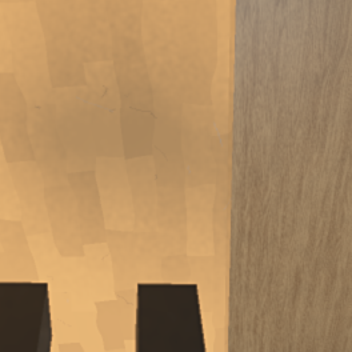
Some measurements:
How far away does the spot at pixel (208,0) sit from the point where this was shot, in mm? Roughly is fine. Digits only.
185

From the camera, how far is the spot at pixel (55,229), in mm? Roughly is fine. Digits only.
240

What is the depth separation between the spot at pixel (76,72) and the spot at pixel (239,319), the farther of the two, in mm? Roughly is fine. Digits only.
1489

